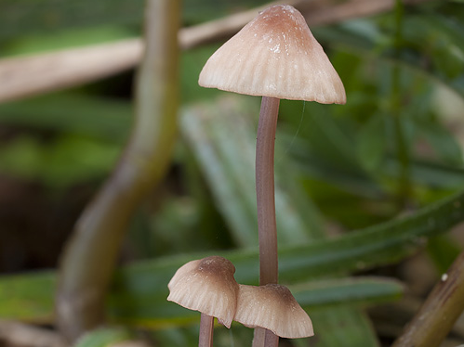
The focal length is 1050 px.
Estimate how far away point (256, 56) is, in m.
0.128
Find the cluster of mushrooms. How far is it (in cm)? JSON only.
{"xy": [261, 306], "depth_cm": 13.3}
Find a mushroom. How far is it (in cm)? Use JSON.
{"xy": [273, 79], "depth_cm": 12.6}
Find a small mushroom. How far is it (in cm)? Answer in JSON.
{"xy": [212, 302], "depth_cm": 13.2}
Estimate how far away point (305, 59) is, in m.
0.128
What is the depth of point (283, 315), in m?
0.133
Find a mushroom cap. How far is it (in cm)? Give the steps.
Position in the image: (275, 60)
Endpoints: (212, 55), (335, 70)
Span in pixels = √((335 - 212)² + (70 - 55)²) = 124 px
Real span ≈ 1.5 cm
Depth = focal length × real span / span in pixels = 1050 × 1.5 / 124 = 12.7 cm
